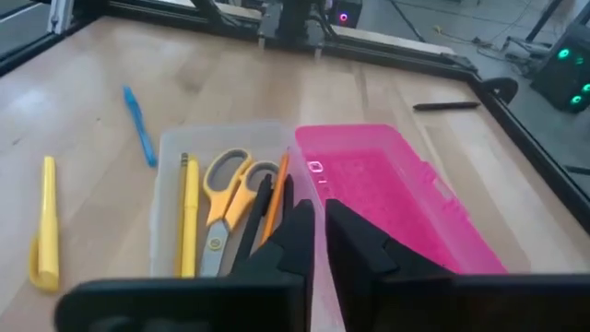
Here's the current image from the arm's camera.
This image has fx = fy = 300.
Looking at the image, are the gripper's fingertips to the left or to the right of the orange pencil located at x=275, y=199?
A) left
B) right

B

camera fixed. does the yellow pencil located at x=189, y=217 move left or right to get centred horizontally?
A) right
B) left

A

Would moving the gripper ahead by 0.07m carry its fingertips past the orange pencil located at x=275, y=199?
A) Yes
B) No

B

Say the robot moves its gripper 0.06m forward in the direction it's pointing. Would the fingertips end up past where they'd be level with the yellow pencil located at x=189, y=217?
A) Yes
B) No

B

